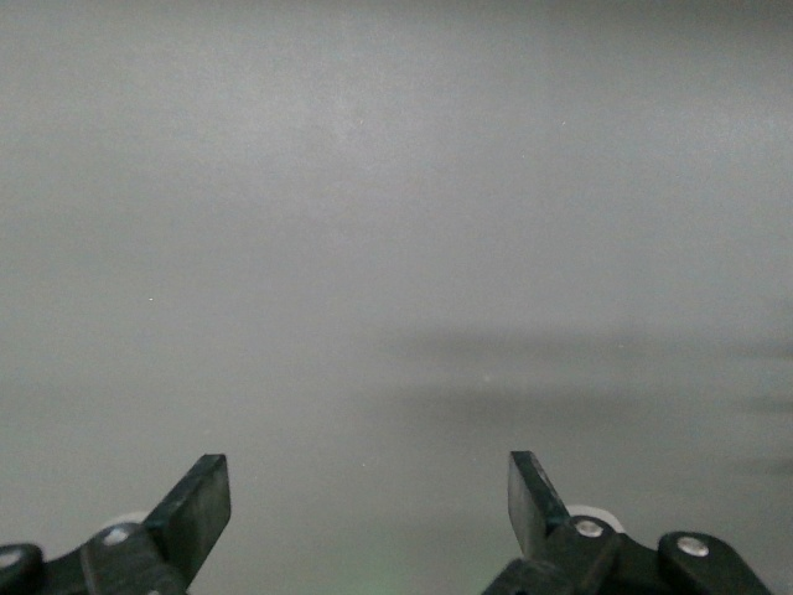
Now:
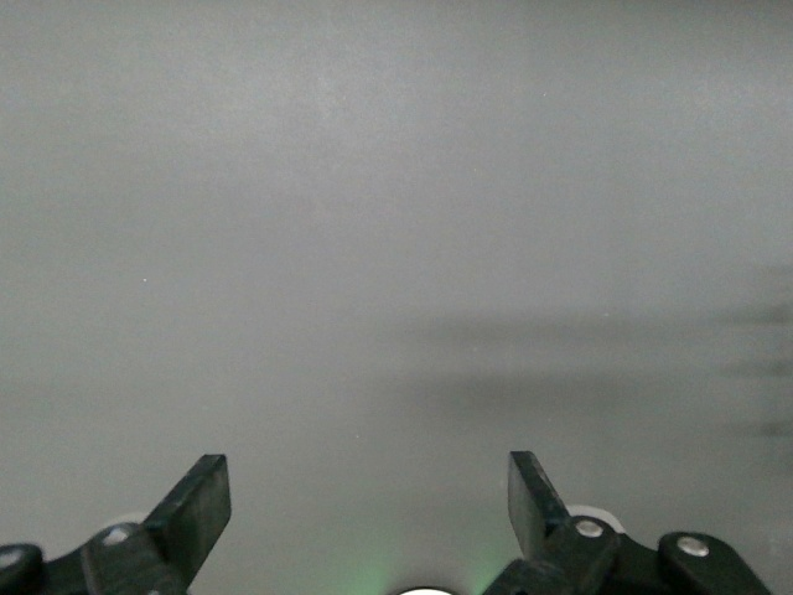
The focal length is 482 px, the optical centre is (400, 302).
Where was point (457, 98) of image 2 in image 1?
[476, 124]
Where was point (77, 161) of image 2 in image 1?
[87, 179]
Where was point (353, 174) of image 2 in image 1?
[368, 198]
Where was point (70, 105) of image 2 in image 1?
[82, 122]
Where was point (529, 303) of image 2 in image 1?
[544, 332]
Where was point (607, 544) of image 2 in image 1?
on the gripper
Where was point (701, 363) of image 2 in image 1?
[717, 397]
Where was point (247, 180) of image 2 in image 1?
[260, 201]
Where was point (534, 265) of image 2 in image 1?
[550, 294]
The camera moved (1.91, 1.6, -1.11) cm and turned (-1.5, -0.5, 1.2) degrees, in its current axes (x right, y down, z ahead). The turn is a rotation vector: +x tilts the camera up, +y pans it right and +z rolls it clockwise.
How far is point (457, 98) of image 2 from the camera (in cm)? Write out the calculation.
In image 1: (476, 124)
Lens distortion: small
Corrected for the turn = (476, 124) rotated by (1.5, 0.5, -1.2) degrees = (477, 108)
Parallax in x = 477 - 457 = 20 px
Pixels from centre = 477 - 400 = 77 px
Depth = (focal length × move right - pixels from centre × move ahead) / parallax = (482 × 1.91 - 77 × (-1.11)) / 20 = (920.62 - (-85.47)) / 20 = 1006.09 / 20 = 50.3 cm
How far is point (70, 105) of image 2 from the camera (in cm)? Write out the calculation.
In image 1: (82, 122)
Lens distortion: small
Corrected for the turn = (82, 122) rotated by (1.5, 0.5, -1.2) degrees = (81, 115)
Parallax in x = 81 - 70 = 11 px
Pixels from centre = 81 - 400 = -319 px
Depth = (focal length × move right - pixels from centre × move ahead) / parallax = (482 × 1.91 - (-319) × (-1.11)) / 11 = (920.62 - 354.09) / 11 = 566.53 / 11 = 51.5 cm
